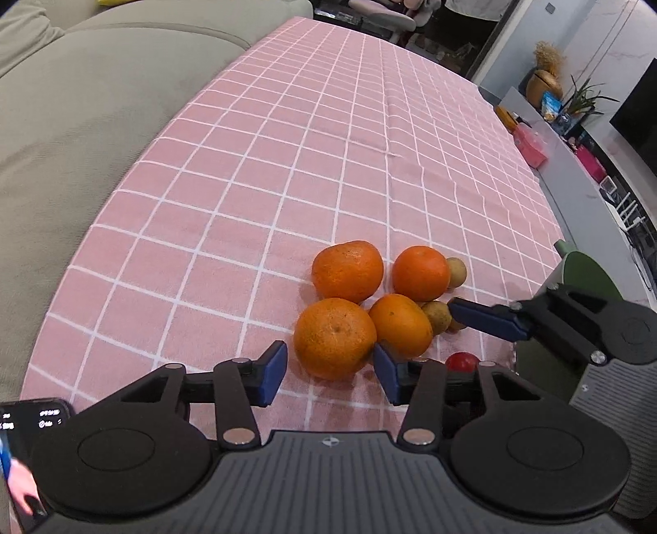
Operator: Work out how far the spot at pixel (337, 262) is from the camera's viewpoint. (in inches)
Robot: 7.2 inches.
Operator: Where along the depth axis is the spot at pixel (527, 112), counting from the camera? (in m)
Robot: 1.793 meters.
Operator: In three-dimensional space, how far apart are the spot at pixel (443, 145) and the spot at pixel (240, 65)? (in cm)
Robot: 33.0 centimeters.
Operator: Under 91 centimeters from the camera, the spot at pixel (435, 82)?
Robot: Yes.
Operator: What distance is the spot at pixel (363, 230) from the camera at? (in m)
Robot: 0.256 meters.
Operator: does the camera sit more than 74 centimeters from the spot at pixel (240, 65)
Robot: No.
